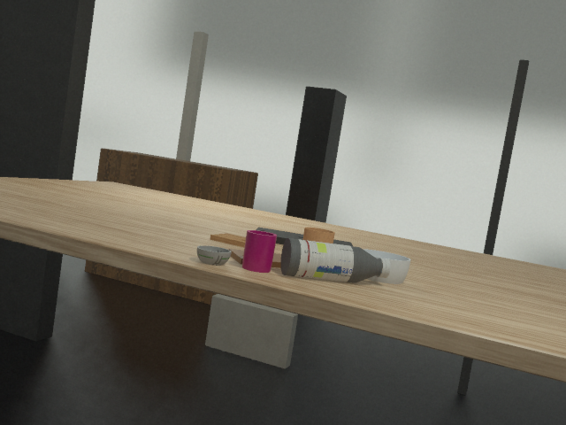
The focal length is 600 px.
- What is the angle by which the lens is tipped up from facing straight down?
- 85°
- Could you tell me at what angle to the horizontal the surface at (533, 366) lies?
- 90°
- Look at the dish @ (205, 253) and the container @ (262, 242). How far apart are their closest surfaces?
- 0.02 m
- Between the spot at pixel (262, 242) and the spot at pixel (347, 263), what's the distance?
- 0.13 m
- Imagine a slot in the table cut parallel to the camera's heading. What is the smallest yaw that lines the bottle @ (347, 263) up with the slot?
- 76°
